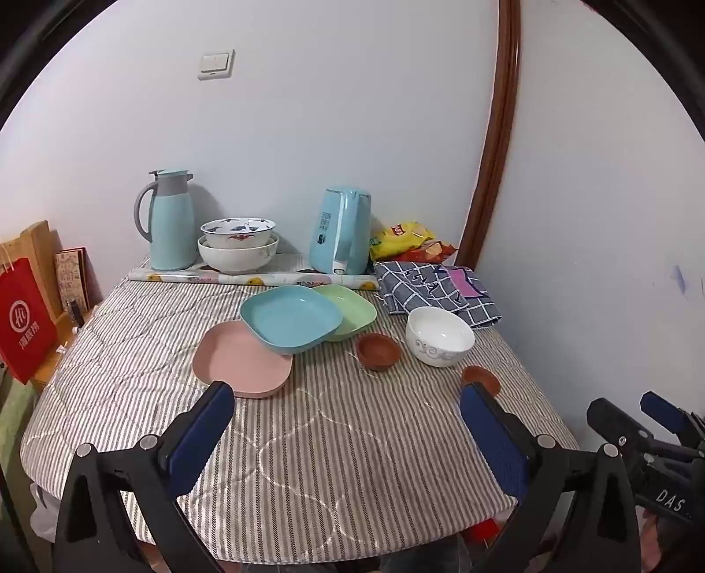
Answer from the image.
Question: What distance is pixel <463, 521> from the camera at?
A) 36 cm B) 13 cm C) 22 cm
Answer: C

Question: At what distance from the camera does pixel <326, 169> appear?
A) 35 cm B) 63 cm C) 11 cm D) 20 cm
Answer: B

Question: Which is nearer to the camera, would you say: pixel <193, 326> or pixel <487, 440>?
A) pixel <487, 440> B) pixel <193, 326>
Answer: A

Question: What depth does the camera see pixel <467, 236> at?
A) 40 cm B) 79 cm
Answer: B

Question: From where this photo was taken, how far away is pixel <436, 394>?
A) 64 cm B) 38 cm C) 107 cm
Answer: B

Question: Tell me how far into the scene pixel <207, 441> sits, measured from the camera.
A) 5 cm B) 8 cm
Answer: B

